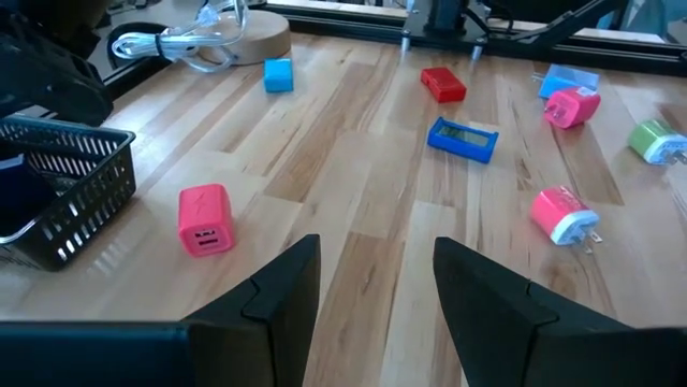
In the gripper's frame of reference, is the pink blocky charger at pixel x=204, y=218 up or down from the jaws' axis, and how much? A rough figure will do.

It's 0.04m down.

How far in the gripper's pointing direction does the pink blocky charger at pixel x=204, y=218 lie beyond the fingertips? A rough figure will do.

0.12m from the fingertips.

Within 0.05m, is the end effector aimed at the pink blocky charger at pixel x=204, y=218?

nope

